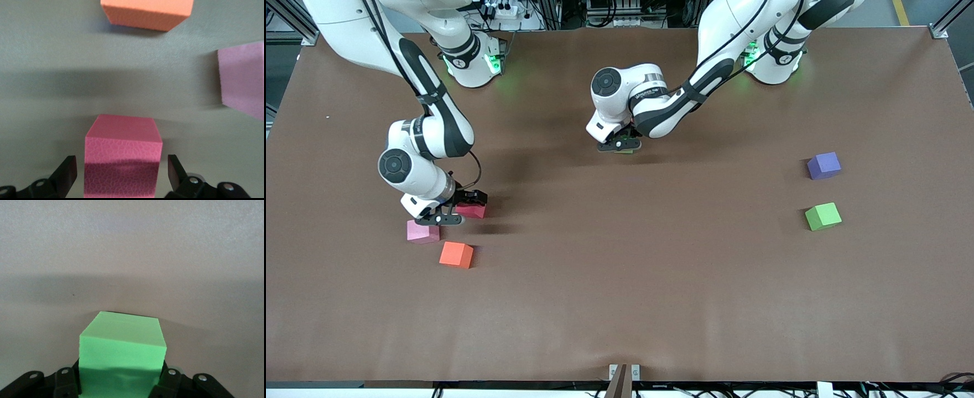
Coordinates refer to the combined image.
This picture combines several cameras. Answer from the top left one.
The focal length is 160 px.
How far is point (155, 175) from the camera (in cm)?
12.6
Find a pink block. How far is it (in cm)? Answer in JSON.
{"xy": [243, 82], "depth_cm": 12.8}
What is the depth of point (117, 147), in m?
0.121
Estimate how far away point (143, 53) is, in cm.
16.2
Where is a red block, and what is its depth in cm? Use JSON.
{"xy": [123, 140], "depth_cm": 12.1}
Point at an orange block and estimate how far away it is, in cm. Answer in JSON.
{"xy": [146, 13], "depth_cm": 10.5}
